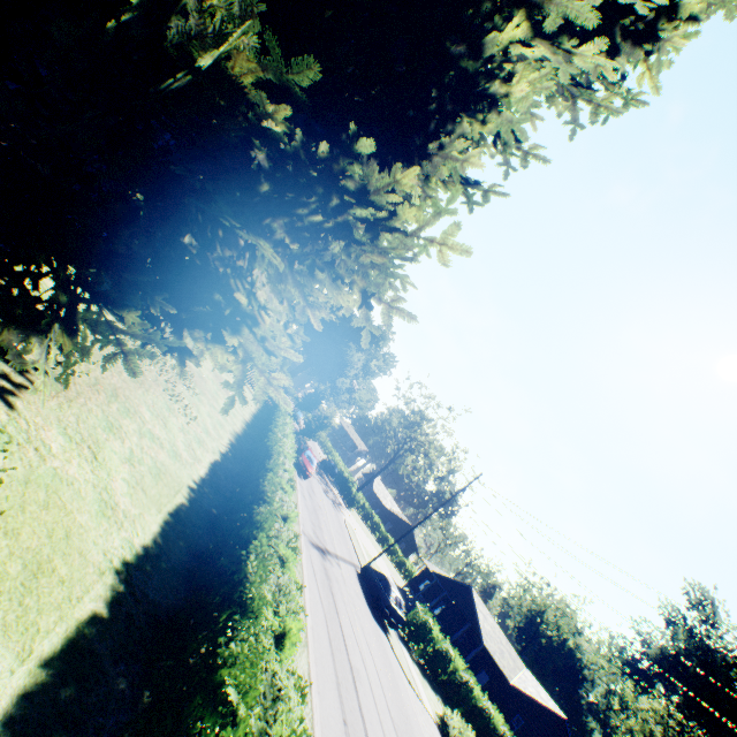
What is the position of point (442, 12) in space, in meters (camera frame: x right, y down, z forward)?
(1.33, -6.40, 6.61)

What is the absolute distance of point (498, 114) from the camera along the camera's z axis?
20.9ft

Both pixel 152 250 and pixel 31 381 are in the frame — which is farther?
pixel 152 250

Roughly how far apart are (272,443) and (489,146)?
44.2 ft

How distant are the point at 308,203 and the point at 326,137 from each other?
3685 millimetres

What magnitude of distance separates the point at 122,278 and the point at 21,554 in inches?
142

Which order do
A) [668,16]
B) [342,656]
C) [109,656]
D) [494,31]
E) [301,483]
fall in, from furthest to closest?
[301,483], [342,656], [668,16], [494,31], [109,656]

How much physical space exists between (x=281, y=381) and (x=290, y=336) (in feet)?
4.55

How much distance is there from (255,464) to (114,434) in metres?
6.65

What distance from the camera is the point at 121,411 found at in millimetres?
8789

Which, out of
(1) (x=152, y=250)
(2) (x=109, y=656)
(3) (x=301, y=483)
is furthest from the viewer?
(3) (x=301, y=483)

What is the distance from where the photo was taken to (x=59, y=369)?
296 inches

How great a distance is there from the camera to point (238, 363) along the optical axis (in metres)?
7.53

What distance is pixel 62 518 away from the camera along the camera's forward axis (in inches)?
207

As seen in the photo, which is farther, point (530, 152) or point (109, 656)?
point (530, 152)

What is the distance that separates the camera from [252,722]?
11.1 ft

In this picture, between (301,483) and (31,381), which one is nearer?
(31,381)

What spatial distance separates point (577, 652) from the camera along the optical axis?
5650 cm

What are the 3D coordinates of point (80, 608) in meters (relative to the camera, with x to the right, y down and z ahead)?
(-3.62, 3.01, 4.62)

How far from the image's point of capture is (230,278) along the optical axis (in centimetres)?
718

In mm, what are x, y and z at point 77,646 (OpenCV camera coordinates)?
(-3394, 3246, 4301)

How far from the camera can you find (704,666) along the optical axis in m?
43.4

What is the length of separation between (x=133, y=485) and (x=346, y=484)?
5154 centimetres
